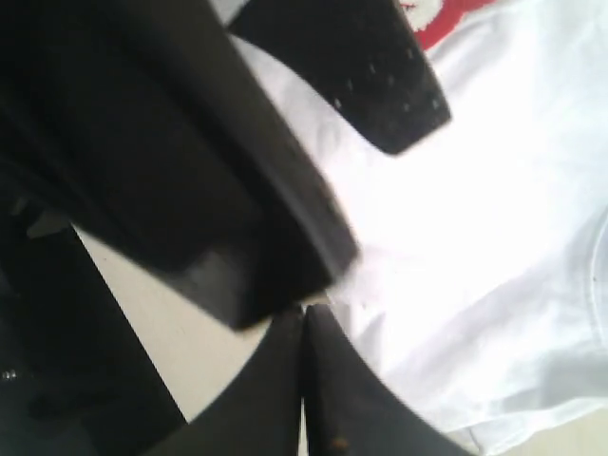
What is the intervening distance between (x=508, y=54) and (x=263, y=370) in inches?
9.49

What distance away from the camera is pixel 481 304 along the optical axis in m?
0.265

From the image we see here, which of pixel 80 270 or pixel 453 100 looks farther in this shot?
pixel 80 270

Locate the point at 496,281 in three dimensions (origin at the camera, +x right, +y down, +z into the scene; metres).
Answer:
(0.108, 0.040, 0.264)

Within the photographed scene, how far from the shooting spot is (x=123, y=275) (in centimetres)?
35.4

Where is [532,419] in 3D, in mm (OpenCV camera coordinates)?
(121, 111, 249)

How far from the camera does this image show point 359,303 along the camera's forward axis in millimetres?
288

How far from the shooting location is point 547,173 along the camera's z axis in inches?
10.05

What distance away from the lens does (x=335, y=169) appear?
301 millimetres

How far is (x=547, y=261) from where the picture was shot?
0.834ft

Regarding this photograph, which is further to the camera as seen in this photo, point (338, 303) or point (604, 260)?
point (338, 303)

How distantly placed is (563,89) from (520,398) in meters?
0.167

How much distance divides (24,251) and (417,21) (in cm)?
35.8

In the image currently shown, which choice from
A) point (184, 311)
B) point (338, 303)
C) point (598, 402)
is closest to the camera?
point (598, 402)

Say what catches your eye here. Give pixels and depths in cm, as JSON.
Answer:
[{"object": "shirt", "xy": [475, 237], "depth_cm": 26.8}]

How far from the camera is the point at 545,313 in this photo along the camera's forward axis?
25.2 centimetres

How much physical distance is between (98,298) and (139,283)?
4.1 cm

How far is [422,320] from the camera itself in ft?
0.902
